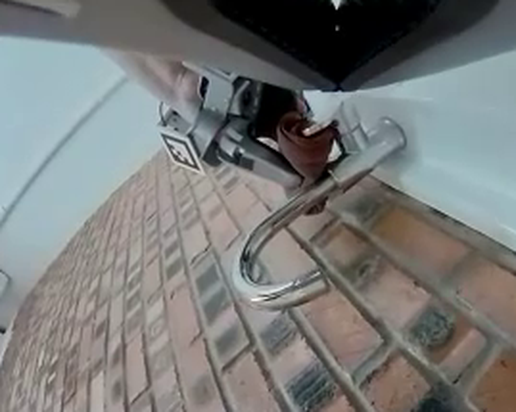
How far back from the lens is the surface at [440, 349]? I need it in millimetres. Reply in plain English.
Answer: Maybe 188 millimetres.
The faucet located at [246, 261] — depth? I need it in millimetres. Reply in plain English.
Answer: The depth is 294 millimetres.
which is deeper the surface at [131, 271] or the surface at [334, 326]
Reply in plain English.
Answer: The surface at [131, 271], by depth.
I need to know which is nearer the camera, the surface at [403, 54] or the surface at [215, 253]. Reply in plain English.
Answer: The surface at [403, 54], by the look of it.
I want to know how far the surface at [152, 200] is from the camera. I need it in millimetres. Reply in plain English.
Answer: 997 millimetres or so.
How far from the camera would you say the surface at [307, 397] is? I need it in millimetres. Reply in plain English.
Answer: The depth is 236 millimetres.
